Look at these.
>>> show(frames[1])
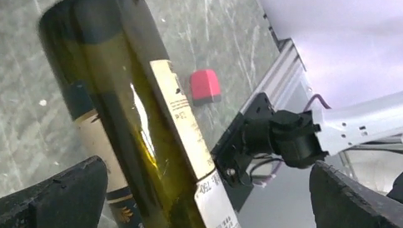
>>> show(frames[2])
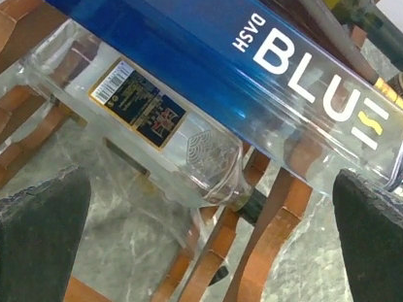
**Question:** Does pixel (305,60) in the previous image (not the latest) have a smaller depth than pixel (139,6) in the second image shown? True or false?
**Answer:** False.

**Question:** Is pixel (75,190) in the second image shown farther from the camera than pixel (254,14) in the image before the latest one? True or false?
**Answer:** False.

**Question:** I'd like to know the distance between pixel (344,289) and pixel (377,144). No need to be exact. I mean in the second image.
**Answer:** About 377 millimetres.

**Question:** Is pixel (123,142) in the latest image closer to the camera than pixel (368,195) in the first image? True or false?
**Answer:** False.

